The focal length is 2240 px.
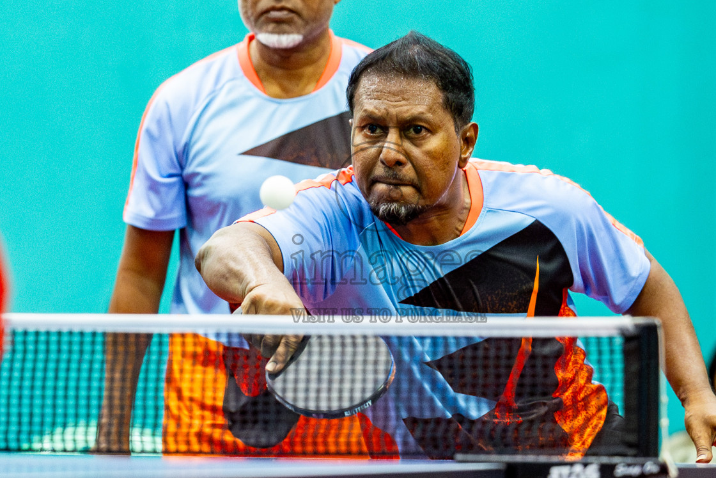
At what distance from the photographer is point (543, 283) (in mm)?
4843

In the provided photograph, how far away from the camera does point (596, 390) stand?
4344mm

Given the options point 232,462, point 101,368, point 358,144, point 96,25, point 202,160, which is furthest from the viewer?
point 96,25

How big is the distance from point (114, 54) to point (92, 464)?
23.9 feet

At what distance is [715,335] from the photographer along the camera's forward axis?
11.5 meters

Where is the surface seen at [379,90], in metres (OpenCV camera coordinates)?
(0.05, -0.31, 4.74)

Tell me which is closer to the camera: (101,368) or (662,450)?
(662,450)

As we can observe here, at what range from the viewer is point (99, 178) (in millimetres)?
10117

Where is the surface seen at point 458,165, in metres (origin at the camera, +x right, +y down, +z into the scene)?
(0.22, -0.16, 4.98)

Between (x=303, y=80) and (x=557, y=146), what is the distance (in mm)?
4676

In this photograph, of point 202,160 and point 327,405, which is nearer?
point 327,405

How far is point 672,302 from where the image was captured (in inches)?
198

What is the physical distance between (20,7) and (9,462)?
7.17 m

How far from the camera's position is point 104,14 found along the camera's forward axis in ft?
33.1

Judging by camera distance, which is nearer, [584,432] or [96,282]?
[584,432]

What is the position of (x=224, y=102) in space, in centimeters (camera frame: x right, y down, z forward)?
(-37, -38, 625)

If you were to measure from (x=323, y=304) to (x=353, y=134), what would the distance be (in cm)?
37

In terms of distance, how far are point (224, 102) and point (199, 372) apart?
1497 mm

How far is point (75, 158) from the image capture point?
1009 cm

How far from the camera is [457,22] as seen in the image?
34.7 ft

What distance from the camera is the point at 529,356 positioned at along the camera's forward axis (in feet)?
13.0

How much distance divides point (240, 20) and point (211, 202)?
14.5 feet

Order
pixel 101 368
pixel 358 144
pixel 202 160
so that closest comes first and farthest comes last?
pixel 101 368 < pixel 358 144 < pixel 202 160
